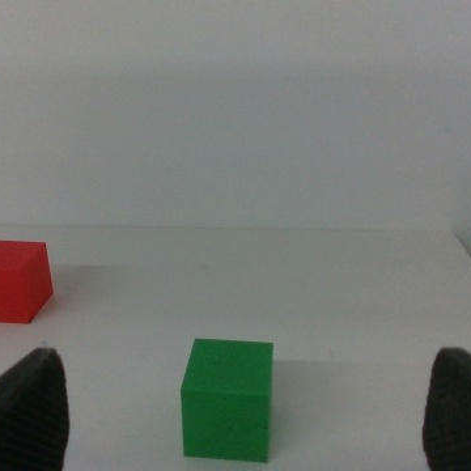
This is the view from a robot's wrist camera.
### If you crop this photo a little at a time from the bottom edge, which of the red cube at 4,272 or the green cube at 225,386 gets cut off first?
the green cube

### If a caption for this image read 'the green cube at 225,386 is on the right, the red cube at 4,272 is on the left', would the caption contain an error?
no

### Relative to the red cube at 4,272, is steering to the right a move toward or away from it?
away from

